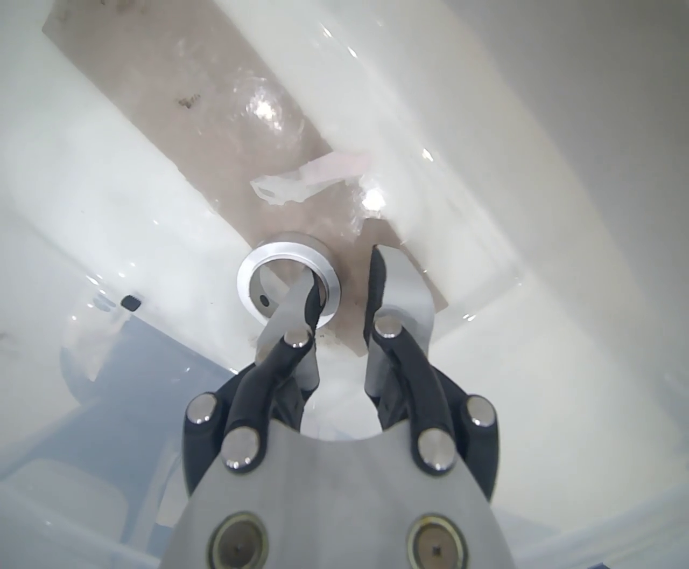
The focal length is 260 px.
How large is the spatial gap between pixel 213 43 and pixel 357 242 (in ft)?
0.305

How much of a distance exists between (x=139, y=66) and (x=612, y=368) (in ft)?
0.969

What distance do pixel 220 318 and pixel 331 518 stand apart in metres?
0.118

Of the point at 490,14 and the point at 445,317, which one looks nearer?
the point at 490,14

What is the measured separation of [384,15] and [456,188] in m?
0.067

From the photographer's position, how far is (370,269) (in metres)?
0.121

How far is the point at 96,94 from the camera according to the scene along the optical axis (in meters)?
0.093

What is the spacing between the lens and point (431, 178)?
0.351 feet

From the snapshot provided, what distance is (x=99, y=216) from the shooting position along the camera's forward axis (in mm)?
117

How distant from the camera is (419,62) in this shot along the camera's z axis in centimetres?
8.9

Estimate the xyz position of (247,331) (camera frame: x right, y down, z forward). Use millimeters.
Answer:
(-55, 33, 146)

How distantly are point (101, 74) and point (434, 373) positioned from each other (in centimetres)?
16.2

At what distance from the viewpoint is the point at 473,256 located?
0.122 meters

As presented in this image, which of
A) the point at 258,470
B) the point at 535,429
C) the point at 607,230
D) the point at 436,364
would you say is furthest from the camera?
the point at 535,429

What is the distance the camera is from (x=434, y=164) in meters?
0.105

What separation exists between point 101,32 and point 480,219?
169 mm

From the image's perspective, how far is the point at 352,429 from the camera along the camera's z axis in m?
0.185

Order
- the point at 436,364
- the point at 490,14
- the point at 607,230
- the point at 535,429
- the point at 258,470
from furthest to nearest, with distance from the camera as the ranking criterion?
the point at 535,429 → the point at 436,364 → the point at 607,230 → the point at 490,14 → the point at 258,470

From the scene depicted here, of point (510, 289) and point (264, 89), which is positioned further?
point (510, 289)

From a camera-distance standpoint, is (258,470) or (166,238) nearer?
(258,470)

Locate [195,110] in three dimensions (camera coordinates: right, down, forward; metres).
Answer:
(-0.058, -0.064, 0.097)

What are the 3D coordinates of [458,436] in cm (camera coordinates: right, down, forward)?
(3.0, 4.2, 6.5)

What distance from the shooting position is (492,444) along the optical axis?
0.062m
